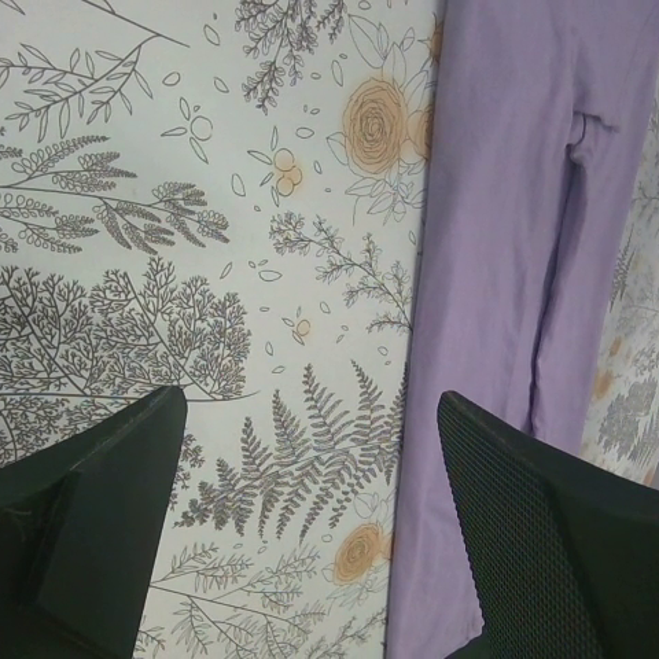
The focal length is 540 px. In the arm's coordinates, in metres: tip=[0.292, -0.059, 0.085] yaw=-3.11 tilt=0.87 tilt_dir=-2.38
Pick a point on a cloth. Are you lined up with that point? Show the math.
Cloth: pixel (547, 83)
Where the gripper would land, going straight down: (180, 333)
Gap right in the image ≈ 0.204 m
Gap up in the image ≈ 0.098 m
Image right, in the arm's axes = (cos(yaw), sin(yaw)) = (cos(-3.11), sin(-3.11)) = (-1.000, -0.032)
Image up, in the arm's axes = (-sin(yaw), cos(yaw)) = (0.032, -1.000)
Move = gap right * image right + gap up * image up = 0.204 * (-1.000, -0.032) + 0.098 * (0.032, -1.000) = (-0.201, -0.105) m
Goal = tip + move = (0.292, -0.059) + (-0.201, -0.105) = (0.091, -0.164) m
Length of the move = sqrt((-0.201)^2 + (-0.105)^2) = 0.227 m
Lined up (within 0.02 m)? 0.227 >= 0.02, so no
